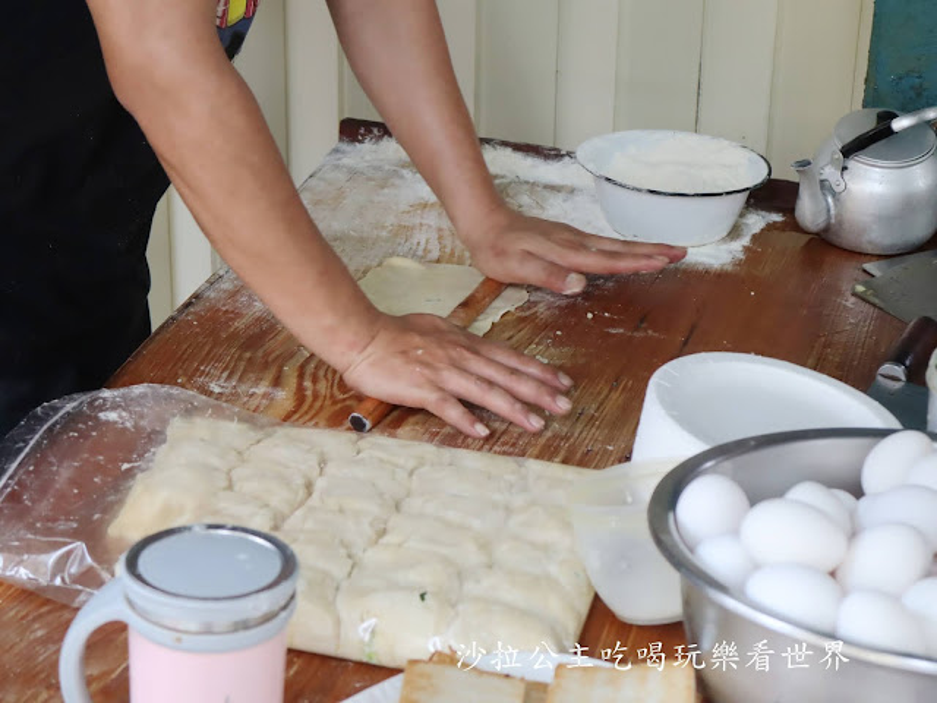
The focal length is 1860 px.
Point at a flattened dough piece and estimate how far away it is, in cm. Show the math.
Pixel: (434, 290)
Endpoints: (360, 280), (523, 303)
Size in pixels = sqrt((523 - 360)^2 + (303 - 280)^2) = 165 px
Actual size ≈ 15.4 cm
Depth = focal length * actual size / size in pixels = 1860 * 15.4 / 165 = 173.6 cm
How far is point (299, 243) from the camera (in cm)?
146.0
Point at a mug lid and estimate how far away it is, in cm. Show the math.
Pixel: (210, 577)
Endpoints: (128, 579), (296, 577)
Size in pixels = sqrt((296 - 128)^2 + (579 - 577)^2) = 168 px
Actual size ≈ 8.7 cm
Depth = focal length * actual size / size in pixels = 1860 * 8.7 / 168 = 96.3 cm
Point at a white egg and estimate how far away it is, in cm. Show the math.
Pixel: (792, 535)
Endpoints: (743, 523), (845, 548)
Size in pixels = sqrt((845 - 743)^2 + (548 - 523)^2) = 105 px
Actual size ≈ 6.0 cm
Depth = focal length * actual size / size in pixels = 1860 * 6.0 / 105 = 106.3 cm
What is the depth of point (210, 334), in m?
1.602
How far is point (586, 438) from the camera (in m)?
1.468
